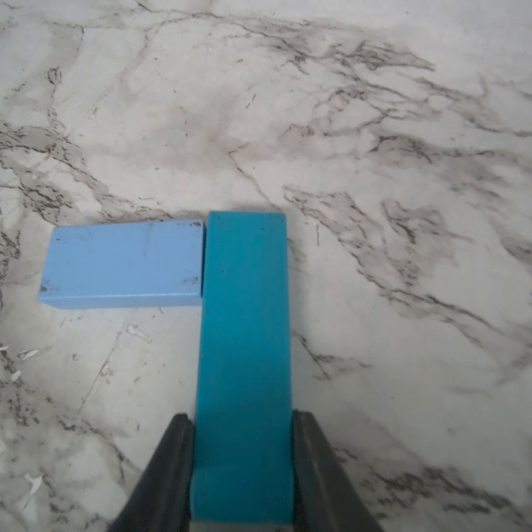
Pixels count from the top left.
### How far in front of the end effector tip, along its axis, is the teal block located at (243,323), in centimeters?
1.7 centimeters

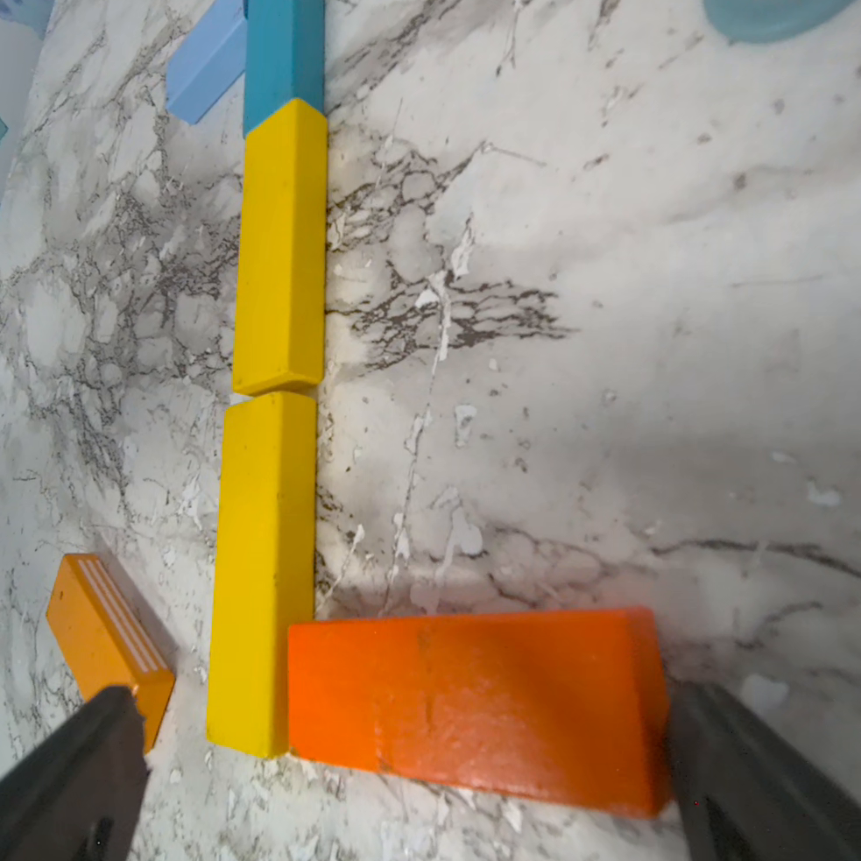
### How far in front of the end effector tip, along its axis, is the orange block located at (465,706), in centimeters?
1.4 centimeters

